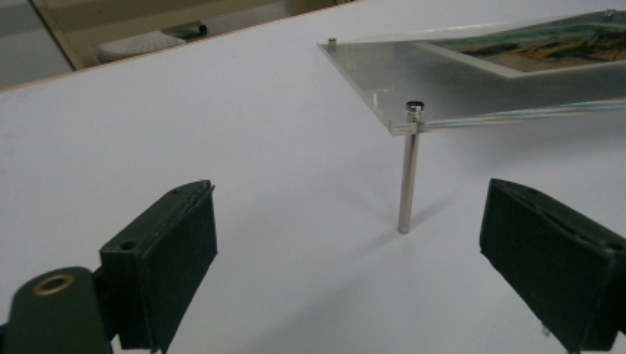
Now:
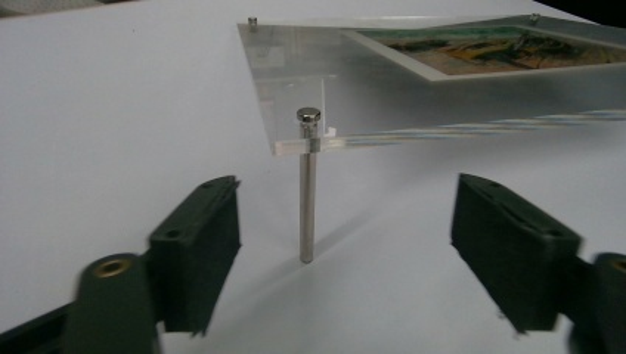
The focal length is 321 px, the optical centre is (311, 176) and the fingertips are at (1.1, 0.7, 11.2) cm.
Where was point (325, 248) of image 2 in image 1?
[420, 222]
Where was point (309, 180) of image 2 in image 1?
[412, 158]
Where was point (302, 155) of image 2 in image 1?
[410, 135]
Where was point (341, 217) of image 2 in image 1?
[431, 197]
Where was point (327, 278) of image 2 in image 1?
[423, 245]
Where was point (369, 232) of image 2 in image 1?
[458, 209]
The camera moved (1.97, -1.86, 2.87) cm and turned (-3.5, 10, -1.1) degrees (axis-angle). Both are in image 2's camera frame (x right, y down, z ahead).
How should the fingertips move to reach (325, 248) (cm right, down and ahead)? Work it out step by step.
In image 1: (420, 222)
Lens distortion: small
With the camera's turn undone = (420, 222) rotated by (3.5, -10, 1.1) degrees = (359, 202)
Disparity in y = 202 − 248 = -46 px
Pixels from centre = 202 − 176 = 26 px
Depth = (focal length × move down − pixels from centre × move ahead) / disparity = (321 × (-1.86) − 26 × 2.87) / (-46) = (-597.06 − 74.62) / (-46) = -671.68 / (-46) = 14.6 cm
Right of the camera = (x − centre x) × depth / focal length = (325 − 311) × 14.6 / 321 = 0.6 cm
Down from the camera = (y − centre y) × depth / focal length = (248 − 176) × 14.6 / 321 = 3.3 cm
Offset = (right, down, depth) − fingertips = (0.6, 3.3, 14.6) − (1.1, 0.7, 11.2) = (-0.5, 2.6, 3.4) cm
Would the fingertips close on that exact spot? no
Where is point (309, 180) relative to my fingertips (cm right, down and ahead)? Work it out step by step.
In image 1: (412, 158)
Lens distortion: small
With the camera's turn undone = (412, 158) rotated by (3.5, -10, 1.1) degrees = (354, 141)
Disparity in x = 354 − 309 = 45 px
Pixels from centre = 354 − 311 = 43 px
Depth = (focal length × move right − pixels from centre × move ahead) / disparity = (321 × 1.97 − 43 × 2.87) / 45 = (632.37 − 123.41) / 45 = 508.96 / 45 = 11.3 cm
Right of the camera = (x − centre x) × depth / focal length = (309 − 311) × 11.3 / 321 = -0.1 cm
Down from the camera = (y − centre y) × depth / focal length = (180 − 176) × 11.3 / 321 = 0.1 cm
Offset = (right, down, depth) − fingertips = (-0.1, 0.1, 11.3) − (1.1, 0.7, 11.2) = (-1.2, -0.6, 0.1) cm
Would the fingertips close on that exact spot? yes
